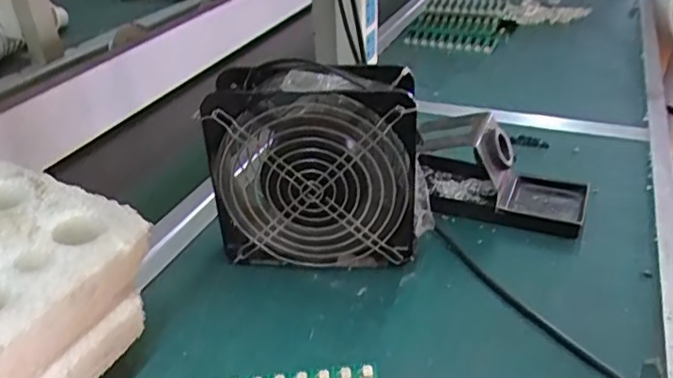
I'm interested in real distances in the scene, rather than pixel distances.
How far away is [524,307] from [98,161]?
49.1 centimetres

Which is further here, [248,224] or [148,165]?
[148,165]

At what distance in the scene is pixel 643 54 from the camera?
911 mm

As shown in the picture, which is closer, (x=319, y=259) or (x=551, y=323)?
(x=551, y=323)

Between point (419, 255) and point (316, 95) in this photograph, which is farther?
point (419, 255)

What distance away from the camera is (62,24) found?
98.7 centimetres

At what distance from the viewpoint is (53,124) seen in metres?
0.610

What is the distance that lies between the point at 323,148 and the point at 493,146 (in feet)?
0.541

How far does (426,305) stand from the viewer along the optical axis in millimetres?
429

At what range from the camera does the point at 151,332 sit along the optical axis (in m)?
0.416

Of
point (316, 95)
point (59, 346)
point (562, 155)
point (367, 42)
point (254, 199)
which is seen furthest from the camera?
point (367, 42)

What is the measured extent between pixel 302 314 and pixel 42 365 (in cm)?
17.4

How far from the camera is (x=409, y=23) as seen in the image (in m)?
0.943

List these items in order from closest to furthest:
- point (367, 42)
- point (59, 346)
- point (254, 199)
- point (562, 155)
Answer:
1. point (59, 346)
2. point (254, 199)
3. point (562, 155)
4. point (367, 42)

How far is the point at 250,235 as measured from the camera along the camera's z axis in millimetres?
456

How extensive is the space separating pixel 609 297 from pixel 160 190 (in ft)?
1.571

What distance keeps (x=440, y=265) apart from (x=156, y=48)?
1.558ft

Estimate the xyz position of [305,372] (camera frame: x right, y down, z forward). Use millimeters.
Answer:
(-20, 115, 371)

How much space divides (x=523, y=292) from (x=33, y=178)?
0.344 metres

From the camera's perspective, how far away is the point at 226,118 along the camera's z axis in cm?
40.7

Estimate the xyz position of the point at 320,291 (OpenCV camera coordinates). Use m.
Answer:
(-0.012, 0.077, 0.443)

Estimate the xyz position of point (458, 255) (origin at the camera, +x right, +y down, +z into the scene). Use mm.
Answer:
(96, 52, 468)

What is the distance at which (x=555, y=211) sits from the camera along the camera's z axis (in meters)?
0.510
